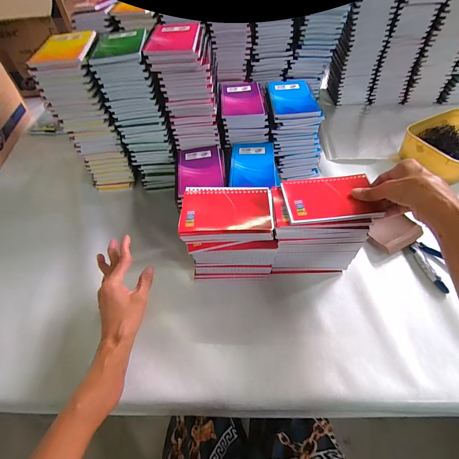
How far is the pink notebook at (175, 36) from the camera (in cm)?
46.2
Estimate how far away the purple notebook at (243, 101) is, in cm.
55.2
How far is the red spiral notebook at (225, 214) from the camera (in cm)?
40.8
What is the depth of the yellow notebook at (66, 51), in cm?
45.5
